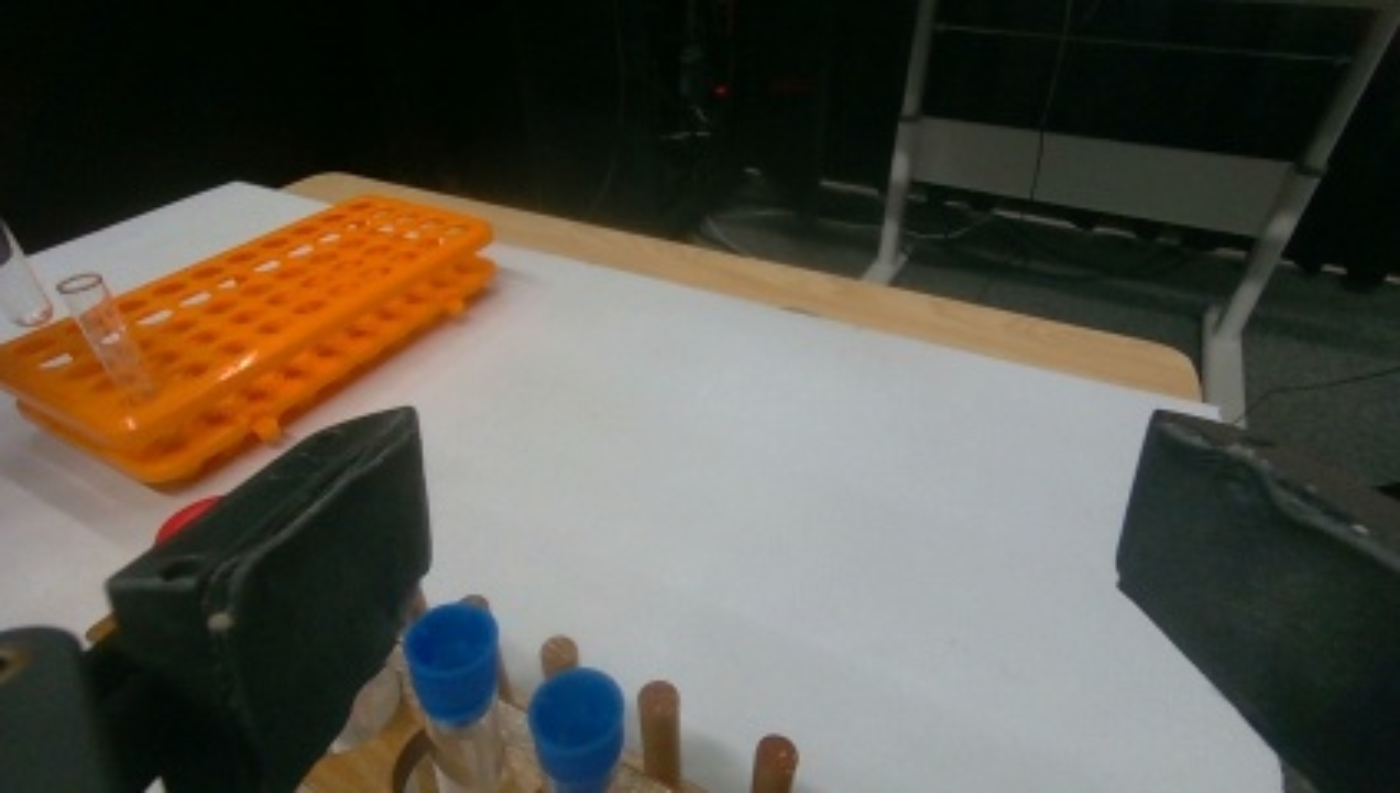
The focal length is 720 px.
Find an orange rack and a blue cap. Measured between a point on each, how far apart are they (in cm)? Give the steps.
Orange rack: at (259, 325), depth ≈ 36.8 cm
Blue cap: at (576, 705), depth ≈ 12.9 cm
Offset in the image plane ≈ 22.4 cm
Depth offset = 36.8 − 12.9 = 23.9 cm
Straight-line distance = √(offset in the image plane² + depth offset²) = √(22.4² + 23.9²) = 32.8 cm
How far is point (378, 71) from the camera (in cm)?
160.1
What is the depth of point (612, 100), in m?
1.59
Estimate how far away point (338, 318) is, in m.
0.38
